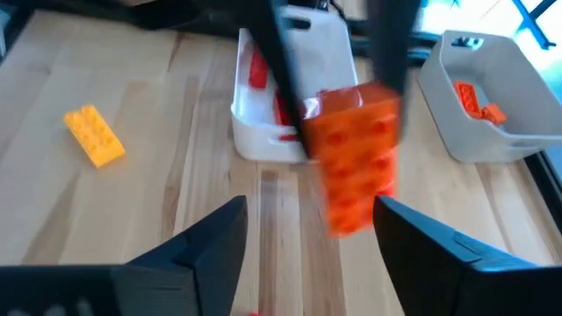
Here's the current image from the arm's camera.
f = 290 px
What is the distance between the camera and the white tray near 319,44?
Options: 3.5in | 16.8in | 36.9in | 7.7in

16.8in

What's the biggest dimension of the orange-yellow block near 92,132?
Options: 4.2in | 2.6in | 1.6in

2.6in

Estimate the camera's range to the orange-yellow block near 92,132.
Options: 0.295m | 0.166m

0.295m

